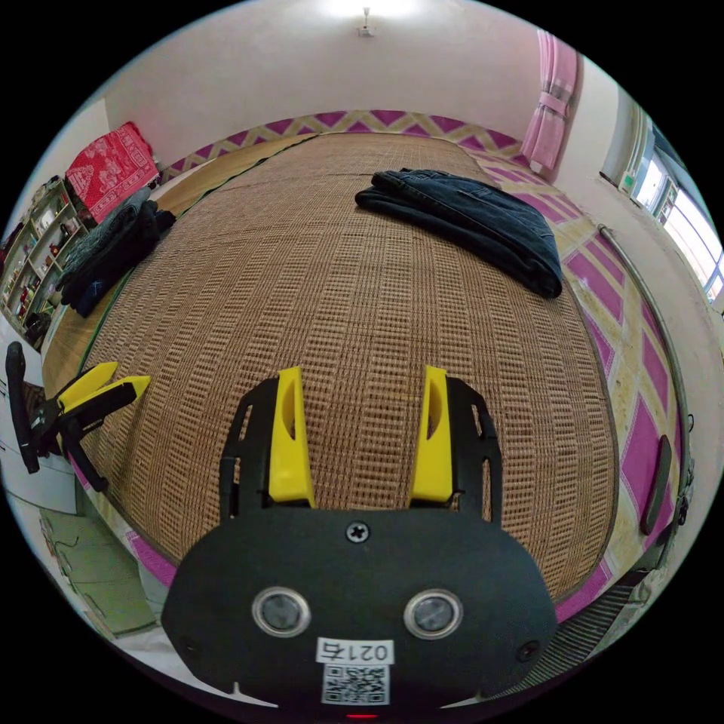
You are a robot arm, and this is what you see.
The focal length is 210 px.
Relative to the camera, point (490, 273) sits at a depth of 0.254 metres.
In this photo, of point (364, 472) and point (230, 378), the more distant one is point (230, 378).
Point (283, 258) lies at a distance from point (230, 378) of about 0.186 metres.
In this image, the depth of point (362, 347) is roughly 0.203 metres.
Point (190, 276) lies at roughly 0.272 metres from the camera.
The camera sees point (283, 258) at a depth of 0.270 metres.
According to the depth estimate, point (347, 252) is 0.269 metres from the camera.
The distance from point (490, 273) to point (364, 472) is 0.295 metres.
